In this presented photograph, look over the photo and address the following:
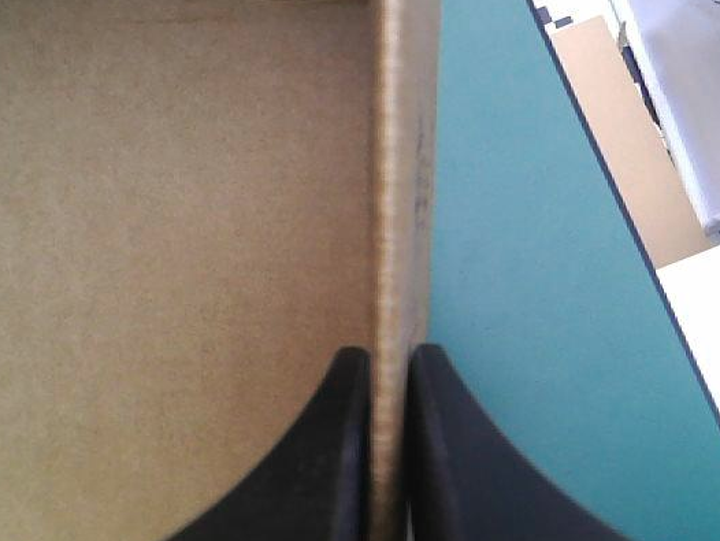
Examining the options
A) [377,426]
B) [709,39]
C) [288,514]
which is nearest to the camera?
[288,514]

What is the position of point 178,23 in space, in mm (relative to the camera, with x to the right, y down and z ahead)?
(-52, -70, 190)

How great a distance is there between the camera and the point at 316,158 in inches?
7.38

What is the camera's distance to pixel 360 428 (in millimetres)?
94

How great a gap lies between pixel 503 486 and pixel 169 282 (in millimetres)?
142

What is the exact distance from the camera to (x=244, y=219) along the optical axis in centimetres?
19.3

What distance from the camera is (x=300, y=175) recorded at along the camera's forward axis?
18.9cm

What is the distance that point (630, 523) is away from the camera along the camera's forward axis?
0.245 meters

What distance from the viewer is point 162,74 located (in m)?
0.193

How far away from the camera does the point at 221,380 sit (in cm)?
19.9

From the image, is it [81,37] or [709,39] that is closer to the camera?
[81,37]

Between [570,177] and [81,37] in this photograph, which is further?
[570,177]

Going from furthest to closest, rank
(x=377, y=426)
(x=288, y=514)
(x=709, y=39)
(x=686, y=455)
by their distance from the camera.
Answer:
(x=709, y=39) → (x=686, y=455) → (x=377, y=426) → (x=288, y=514)

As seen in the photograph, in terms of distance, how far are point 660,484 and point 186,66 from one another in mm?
212

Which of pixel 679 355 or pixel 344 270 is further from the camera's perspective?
pixel 679 355

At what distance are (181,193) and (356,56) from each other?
6.4cm

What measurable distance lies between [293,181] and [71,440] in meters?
0.102

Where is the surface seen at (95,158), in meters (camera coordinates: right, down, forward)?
(-0.077, -0.033, 0.199)

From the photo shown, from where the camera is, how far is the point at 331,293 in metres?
0.191

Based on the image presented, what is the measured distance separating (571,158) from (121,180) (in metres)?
0.163

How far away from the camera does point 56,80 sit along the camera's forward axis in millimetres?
199

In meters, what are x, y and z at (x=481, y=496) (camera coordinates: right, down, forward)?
(0.013, 0.024, 0.076)

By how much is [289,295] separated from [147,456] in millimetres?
64
